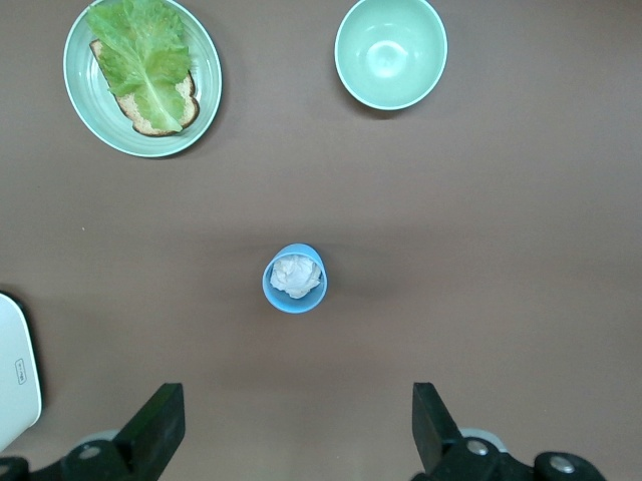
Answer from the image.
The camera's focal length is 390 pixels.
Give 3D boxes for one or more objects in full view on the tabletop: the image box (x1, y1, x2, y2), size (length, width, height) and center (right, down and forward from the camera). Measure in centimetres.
1. blue cup: [263, 244, 327, 314], [7.7, 7.7, 9.5], [-3.4, 4.5, 52.9] cm

